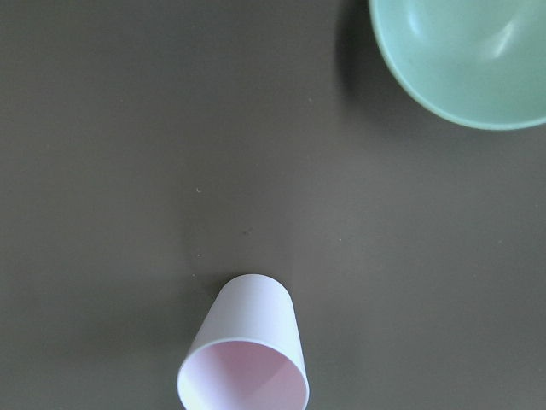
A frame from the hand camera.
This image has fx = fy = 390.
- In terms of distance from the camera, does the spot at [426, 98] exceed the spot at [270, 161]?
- No
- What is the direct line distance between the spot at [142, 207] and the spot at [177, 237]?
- roughly 0.032 m
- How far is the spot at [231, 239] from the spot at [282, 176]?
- They're about 0.061 m apart.
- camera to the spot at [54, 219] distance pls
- It's about 0.286 m away.
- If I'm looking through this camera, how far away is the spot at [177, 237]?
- Looks like 0.286 m.
